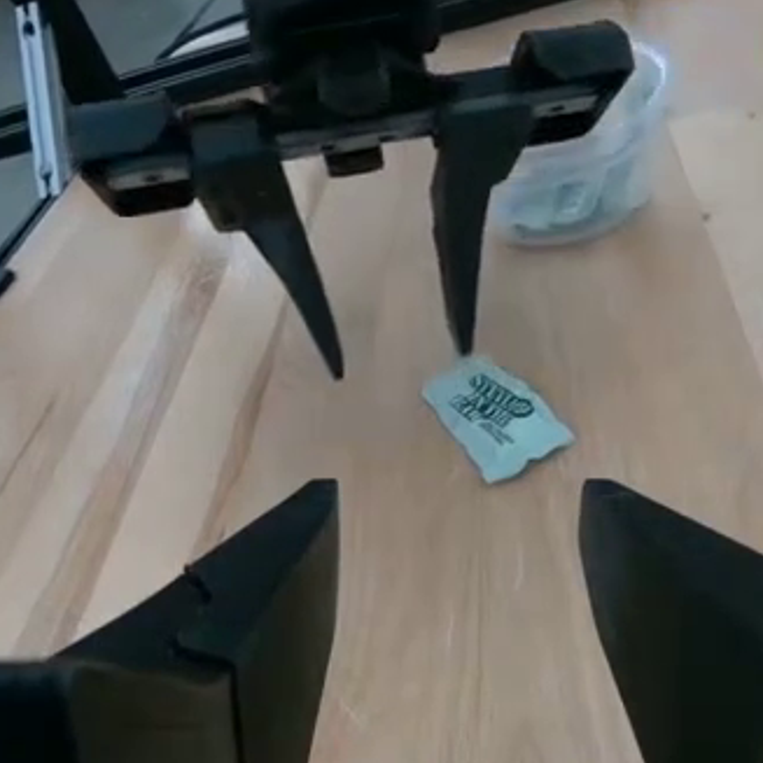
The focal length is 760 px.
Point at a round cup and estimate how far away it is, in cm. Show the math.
Pixel: (582, 166)
Edge pixels: (522, 241), (666, 95)
Apparent size = √((666 - 522)² + (241 - 95)²) = 205 px
Real size ≈ 8.1 cm
Depth = focal length · real size / apparent size = 760 · 8.1 / 205 = 30.0 cm
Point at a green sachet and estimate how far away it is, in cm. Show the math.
Pixel: (498, 423)
Edge pixels: (457, 444), (530, 389)
Apparent size = √((530 - 457)² + (444 - 389)²) = 91 px
Real size ≈ 3.4 cm
Depth = focal length · real size / apparent size = 760 · 3.4 / 91 = 28.4 cm
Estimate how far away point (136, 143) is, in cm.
24.0
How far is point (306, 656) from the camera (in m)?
0.09
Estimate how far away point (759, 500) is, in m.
0.22
